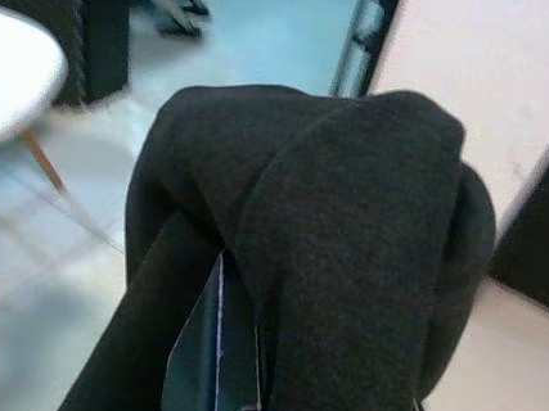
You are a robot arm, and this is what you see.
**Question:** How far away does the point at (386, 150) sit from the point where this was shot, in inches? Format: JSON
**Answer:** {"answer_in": 3.0}

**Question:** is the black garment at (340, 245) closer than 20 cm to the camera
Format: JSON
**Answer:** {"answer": true}

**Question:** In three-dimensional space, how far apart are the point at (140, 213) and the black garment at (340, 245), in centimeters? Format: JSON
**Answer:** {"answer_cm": 7.4}

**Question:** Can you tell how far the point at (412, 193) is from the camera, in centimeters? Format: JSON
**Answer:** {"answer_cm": 7.4}

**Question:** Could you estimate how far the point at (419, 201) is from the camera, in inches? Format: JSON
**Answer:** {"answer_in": 2.9}

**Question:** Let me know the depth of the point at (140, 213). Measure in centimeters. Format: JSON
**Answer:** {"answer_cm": 13.1}

